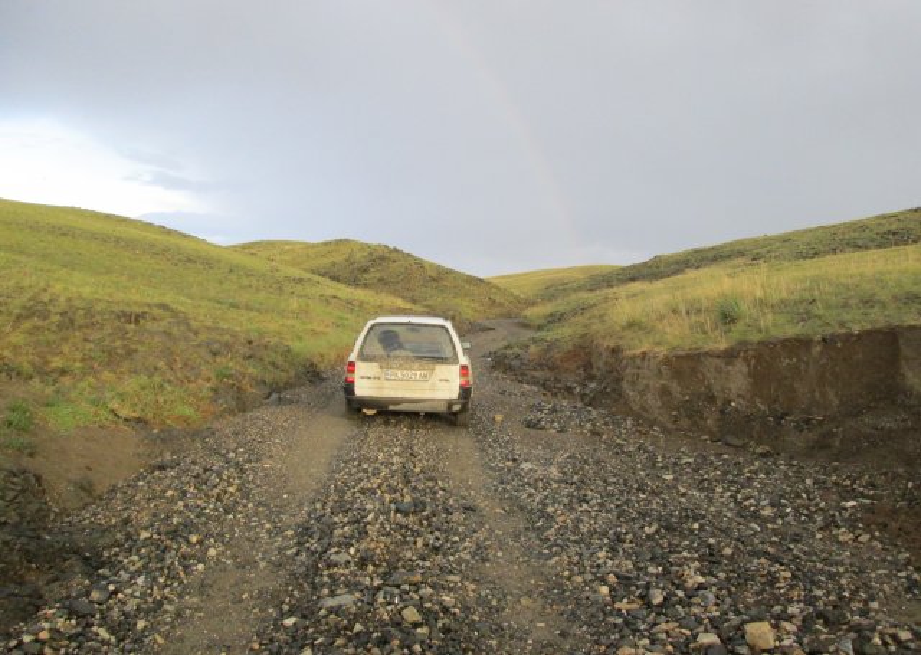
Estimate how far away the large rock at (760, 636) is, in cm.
439.8
